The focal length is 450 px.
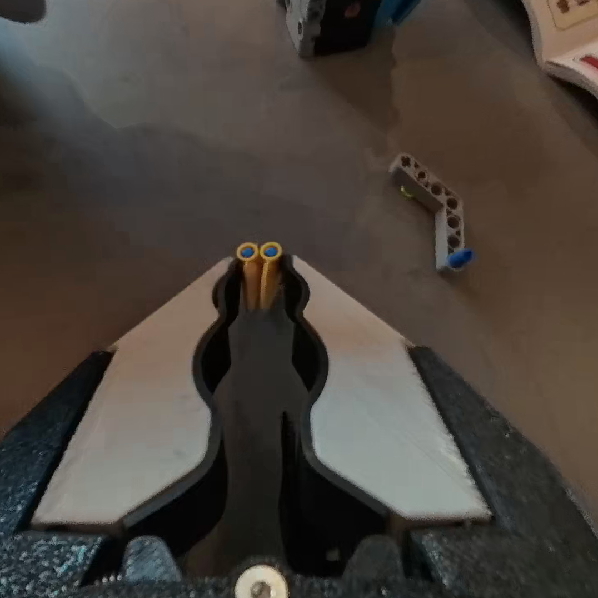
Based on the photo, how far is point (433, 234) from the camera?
18.4 cm

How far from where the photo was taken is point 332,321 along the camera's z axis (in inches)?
4.10

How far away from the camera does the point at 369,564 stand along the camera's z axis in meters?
0.057

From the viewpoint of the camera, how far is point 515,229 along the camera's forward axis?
18.9 cm

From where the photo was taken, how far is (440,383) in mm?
88

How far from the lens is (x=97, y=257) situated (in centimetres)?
16.2

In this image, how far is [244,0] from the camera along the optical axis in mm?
210

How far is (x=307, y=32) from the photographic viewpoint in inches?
7.48
